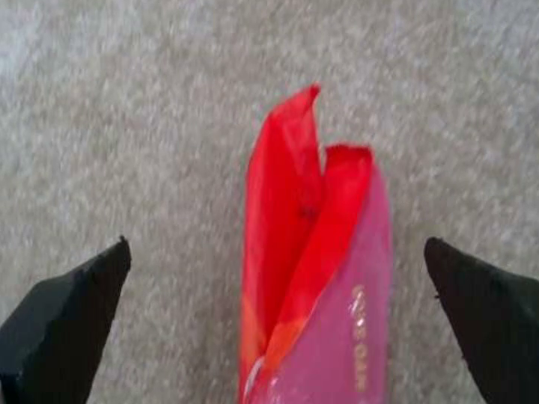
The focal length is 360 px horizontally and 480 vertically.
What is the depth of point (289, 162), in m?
0.149
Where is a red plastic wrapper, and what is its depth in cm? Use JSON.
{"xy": [317, 229], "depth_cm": 14.5}
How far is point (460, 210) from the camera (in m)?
0.184
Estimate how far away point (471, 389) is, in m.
0.153
